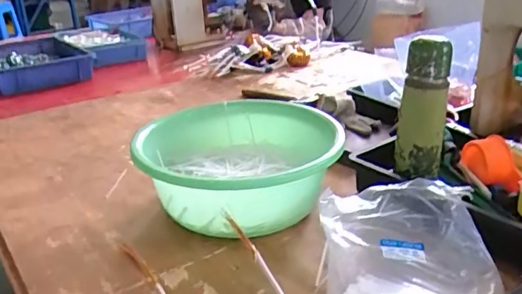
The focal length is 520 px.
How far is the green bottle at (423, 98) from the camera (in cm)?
74.7
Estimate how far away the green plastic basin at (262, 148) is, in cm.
79.6
